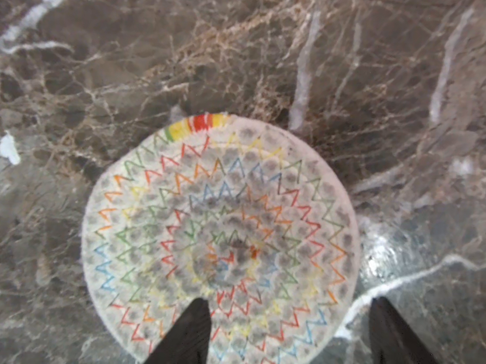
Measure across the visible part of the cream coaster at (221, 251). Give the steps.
Actual size: about 10.7 cm
Edge pixels: (93, 189), (346, 308)
Size in the image = sqrt((346 - 93)^2 + (308 - 189)^2) = 280 px
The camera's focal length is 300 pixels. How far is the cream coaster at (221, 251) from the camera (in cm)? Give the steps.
Distance = focal length * actual size / size in the image = 300 * 10.7 / 280 = 11.5 cm
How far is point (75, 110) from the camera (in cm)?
11.2
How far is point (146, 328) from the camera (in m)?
0.120
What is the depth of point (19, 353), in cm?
12.6
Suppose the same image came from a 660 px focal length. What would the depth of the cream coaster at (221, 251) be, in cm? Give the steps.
Distance = focal length * actual size / size in the image = 660 * 10.7 / 280 = 25.2 cm
